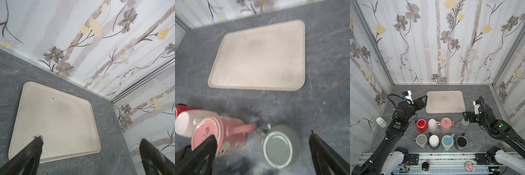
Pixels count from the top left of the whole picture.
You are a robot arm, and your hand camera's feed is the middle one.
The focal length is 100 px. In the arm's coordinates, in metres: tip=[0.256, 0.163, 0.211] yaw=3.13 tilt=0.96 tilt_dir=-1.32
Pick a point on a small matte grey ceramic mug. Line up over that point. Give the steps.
Small matte grey ceramic mug: at (280, 148)
Spot straight below the gripper: (280, 137)
Gap right in the image ≈ -0.001 m
Gap up in the image ≈ -0.016 m
Image right, in the arm's axes = (cos(yaw), sin(yaw)) = (cos(3.13), sin(3.13)) = (-1.000, 0.012)
Image up, in the arm's axes = (-sin(yaw), cos(yaw)) = (-0.012, -1.000)
Move = gap right × image right + gap up × image up = -0.001 × (-1.000, 0.012) + (-0.016) × (-0.012, -1.000) = (0.001, 0.016) m
New position = tip + move = (0.256, 0.163) + (0.001, 0.016) = (0.257, 0.179) m
Length of the move = √(0.001² + 0.016²) = 0.016 m
Lined up before the move (within 0.02 m)? 0.016 < 0.02, so yes
